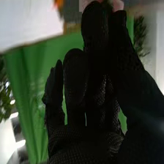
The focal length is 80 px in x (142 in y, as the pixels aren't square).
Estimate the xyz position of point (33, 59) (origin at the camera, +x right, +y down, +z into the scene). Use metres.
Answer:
(-0.706, -0.175, 1.174)

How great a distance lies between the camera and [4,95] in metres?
2.11

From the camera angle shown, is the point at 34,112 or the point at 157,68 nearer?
the point at 34,112

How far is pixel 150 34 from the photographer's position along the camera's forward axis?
208.4 cm

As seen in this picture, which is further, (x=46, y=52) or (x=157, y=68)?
(x=157, y=68)

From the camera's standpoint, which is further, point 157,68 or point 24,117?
point 157,68

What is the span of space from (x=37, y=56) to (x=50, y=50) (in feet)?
0.65

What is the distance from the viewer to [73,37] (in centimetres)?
124.0

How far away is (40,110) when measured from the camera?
1.28 meters

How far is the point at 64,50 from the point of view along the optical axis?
4.072 feet

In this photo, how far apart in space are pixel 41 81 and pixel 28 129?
1.523 feet

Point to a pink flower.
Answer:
(117, 4)

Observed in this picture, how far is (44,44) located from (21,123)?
74.9cm

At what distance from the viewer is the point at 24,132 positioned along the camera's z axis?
4.100ft

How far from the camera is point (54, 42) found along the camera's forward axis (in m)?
1.20

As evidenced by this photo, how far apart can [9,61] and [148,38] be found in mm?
2908

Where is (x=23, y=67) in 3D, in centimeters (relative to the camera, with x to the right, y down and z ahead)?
(-83.6, -10.9, 116.3)

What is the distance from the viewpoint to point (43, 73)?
122.2 centimetres
